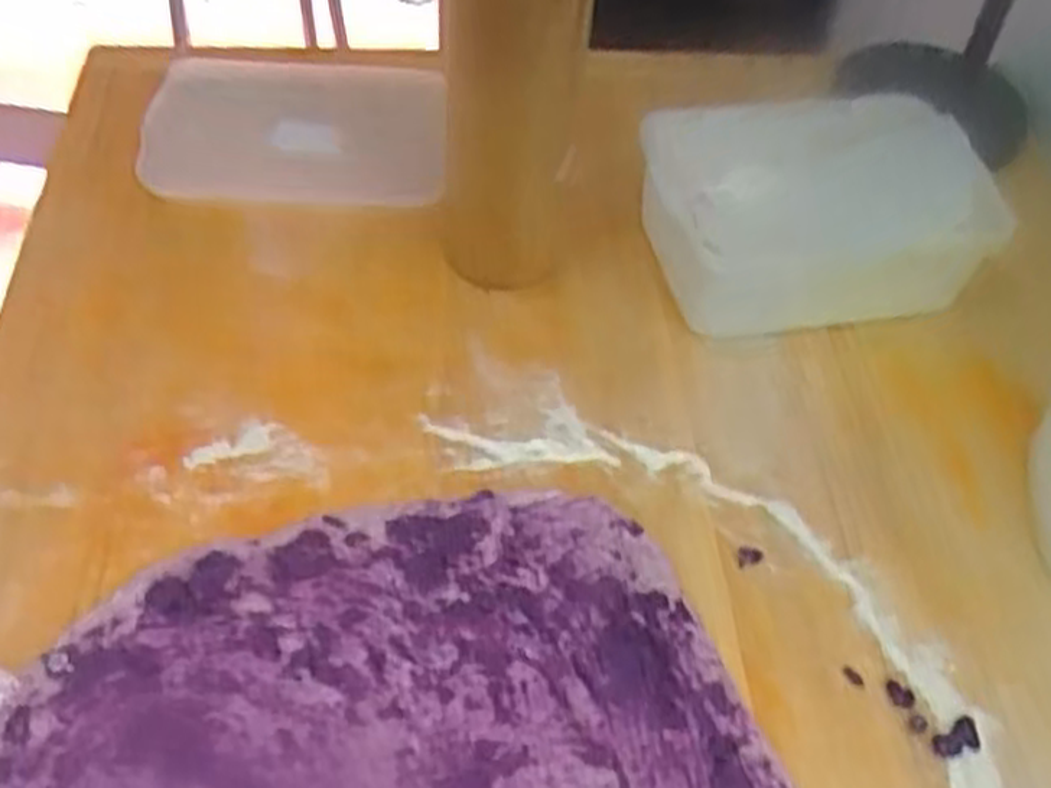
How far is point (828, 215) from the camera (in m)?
0.64
